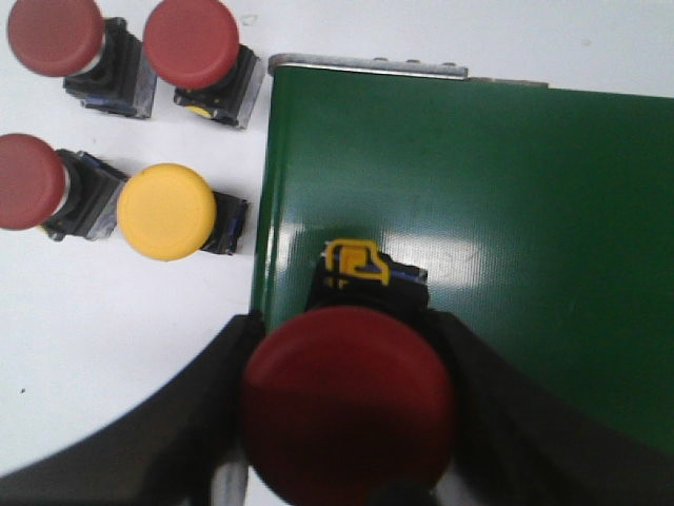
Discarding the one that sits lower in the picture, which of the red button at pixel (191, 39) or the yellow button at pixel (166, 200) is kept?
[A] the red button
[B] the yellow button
A
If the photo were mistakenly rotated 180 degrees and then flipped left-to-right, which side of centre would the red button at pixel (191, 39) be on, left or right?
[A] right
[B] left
B
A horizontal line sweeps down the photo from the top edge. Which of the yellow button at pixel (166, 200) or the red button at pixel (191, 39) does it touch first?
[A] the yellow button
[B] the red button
B
